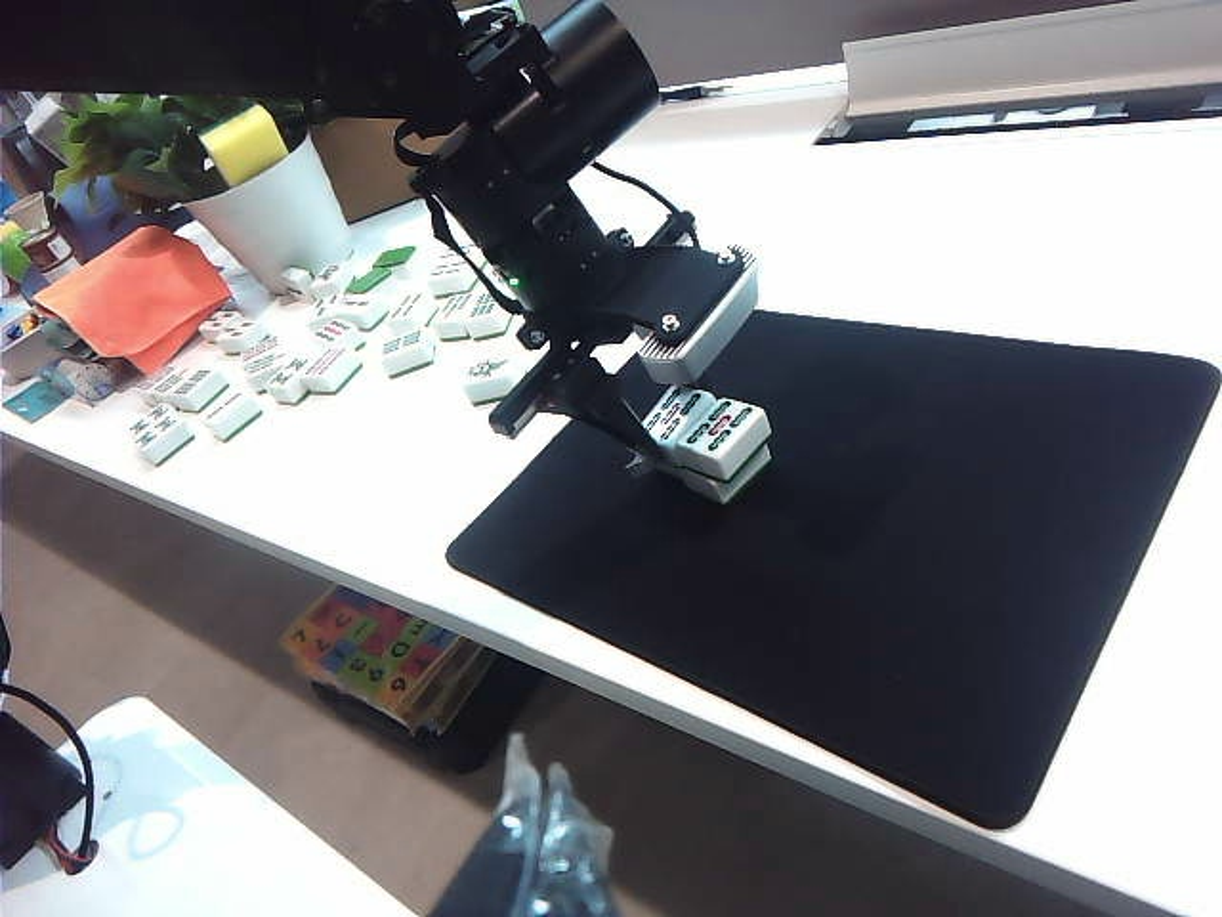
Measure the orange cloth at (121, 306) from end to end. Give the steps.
True size ≈ 15.4 cm
Opposite edges: (88, 343), (184, 240)
Size in the image = sqrt((184 - 88)^2 + (343 - 240)^2) = 141 px
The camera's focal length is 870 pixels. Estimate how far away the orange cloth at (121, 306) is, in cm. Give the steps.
Depth = focal length * true size / size in the image = 870 * 15.4 / 141 = 95.0 cm
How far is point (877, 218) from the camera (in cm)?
68.5
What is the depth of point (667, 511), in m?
0.518
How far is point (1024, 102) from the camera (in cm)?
74.0
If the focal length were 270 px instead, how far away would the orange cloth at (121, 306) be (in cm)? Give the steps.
Depth = focal length * true size / size in the image = 270 * 15.4 / 141 = 29.5 cm
